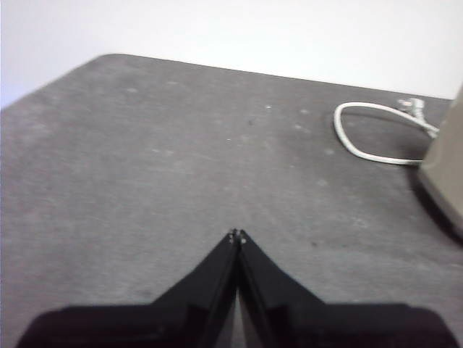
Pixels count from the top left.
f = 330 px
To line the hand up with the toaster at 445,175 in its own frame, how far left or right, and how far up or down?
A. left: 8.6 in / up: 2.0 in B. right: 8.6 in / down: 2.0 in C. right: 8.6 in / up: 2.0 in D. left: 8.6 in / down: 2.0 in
B. right: 8.6 in / down: 2.0 in
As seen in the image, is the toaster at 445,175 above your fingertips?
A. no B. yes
B. yes
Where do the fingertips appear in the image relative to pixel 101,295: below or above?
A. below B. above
B. above
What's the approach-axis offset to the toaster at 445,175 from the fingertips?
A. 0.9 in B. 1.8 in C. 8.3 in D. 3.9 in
C. 8.3 in
